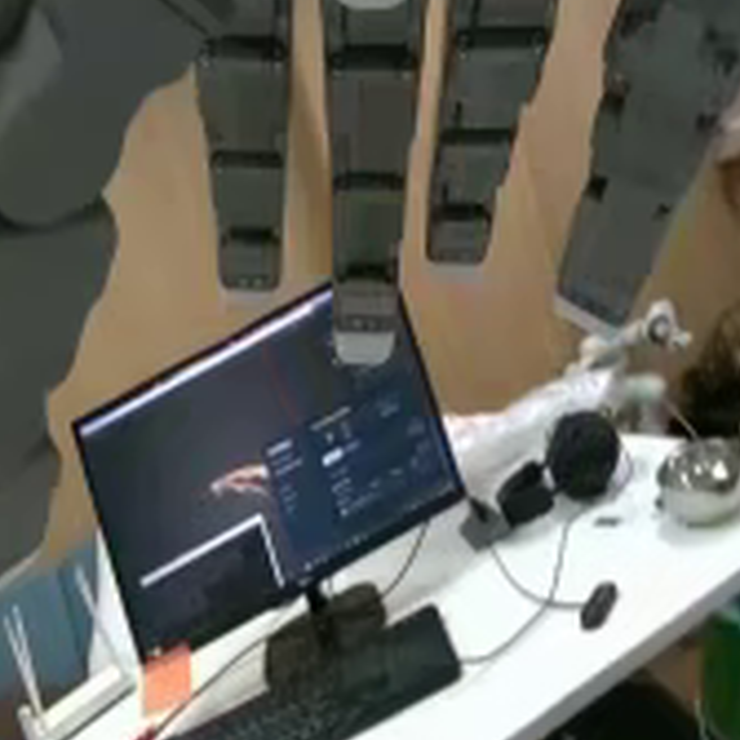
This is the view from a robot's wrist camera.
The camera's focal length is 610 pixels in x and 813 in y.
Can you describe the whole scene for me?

A tilted view shows a white desk with a monitor, a keyboard, a mouse and a shiny metal bowl on it. An orange sticky note is at the lower left corner of the screen, and a white device with antennas is at the left. Dark grey segmented robot fingers hang down across the top, with a wood-coloured surface behind them.

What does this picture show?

It shows a robot hand's dark fingers above a desk with a computer monitor, a keyboard and several other items.

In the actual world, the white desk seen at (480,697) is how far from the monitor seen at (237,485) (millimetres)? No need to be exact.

447mm

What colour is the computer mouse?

The computer mouse is black.

